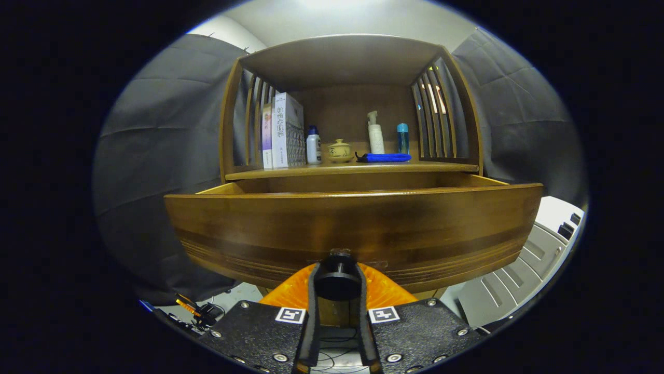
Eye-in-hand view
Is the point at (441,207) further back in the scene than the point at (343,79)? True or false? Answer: false
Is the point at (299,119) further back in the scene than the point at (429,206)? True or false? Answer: true
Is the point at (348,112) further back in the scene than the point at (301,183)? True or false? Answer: true
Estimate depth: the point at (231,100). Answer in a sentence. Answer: From the viewpoint of this photo, the point at (231,100) is 28cm away.
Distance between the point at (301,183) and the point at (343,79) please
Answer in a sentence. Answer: Measured point to point, the point at (301,183) and the point at (343,79) are 48cm apart.
